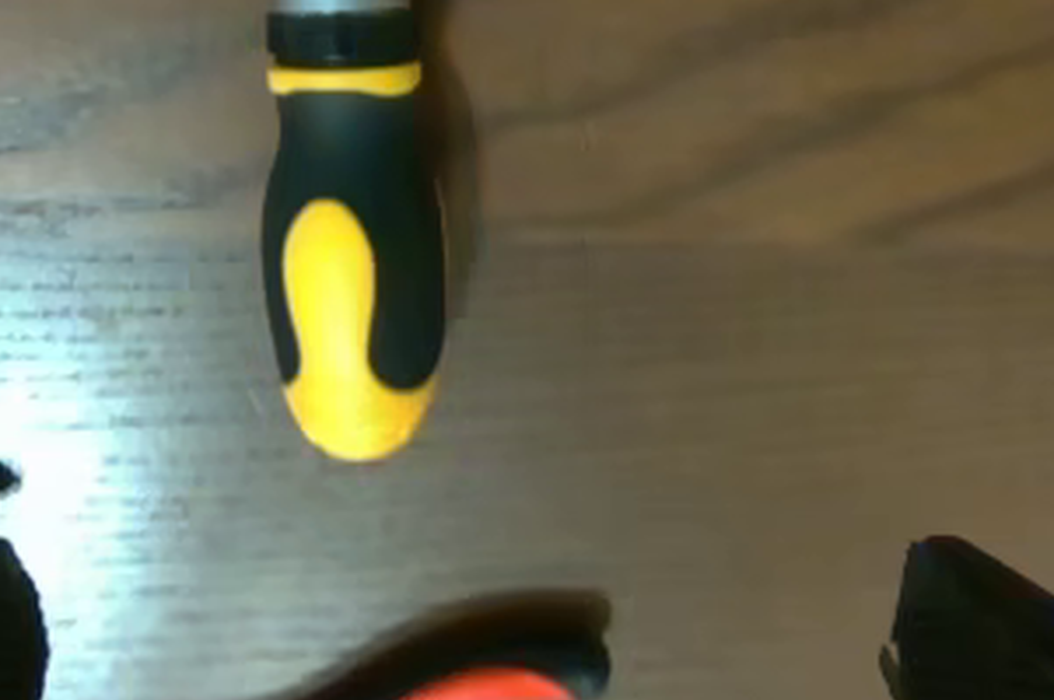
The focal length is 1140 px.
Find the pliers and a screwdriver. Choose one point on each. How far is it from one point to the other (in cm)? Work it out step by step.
Pliers: pixel (463, 677), depth ≈ 22.6 cm
Screwdriver: pixel (348, 222), depth ≈ 17.6 cm
Gap across the image ≈ 9.3 cm
Depth gap = 22.6 - 17.6 = 5.0 cm
Straight-line distance = √(gap across the image² + depth gap²) = √(9.3² + 5.0²) = 10.6 cm
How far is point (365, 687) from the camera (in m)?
0.236
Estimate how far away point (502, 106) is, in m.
0.202
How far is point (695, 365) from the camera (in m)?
0.221
